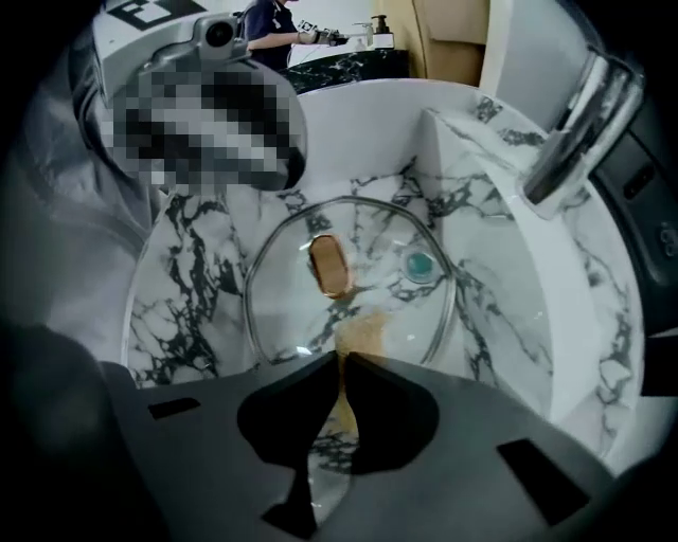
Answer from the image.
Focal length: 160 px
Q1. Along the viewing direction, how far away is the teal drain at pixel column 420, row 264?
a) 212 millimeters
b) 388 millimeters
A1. a

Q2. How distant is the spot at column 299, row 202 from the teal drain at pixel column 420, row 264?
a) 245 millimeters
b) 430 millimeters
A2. a

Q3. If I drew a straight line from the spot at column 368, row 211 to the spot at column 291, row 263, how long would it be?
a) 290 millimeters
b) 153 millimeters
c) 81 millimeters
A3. b

